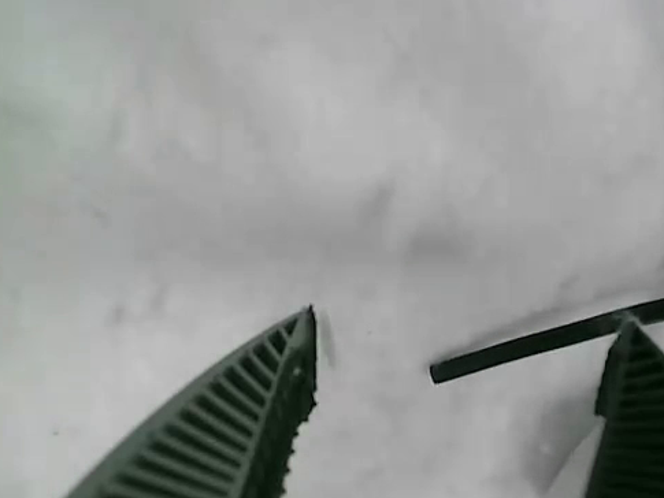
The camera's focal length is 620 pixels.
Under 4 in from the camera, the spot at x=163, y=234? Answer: No.
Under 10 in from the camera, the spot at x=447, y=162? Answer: Yes.
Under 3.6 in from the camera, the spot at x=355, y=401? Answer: No.
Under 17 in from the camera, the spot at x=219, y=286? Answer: Yes.
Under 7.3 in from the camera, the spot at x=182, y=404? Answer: Yes.
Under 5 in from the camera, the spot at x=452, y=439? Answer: No.
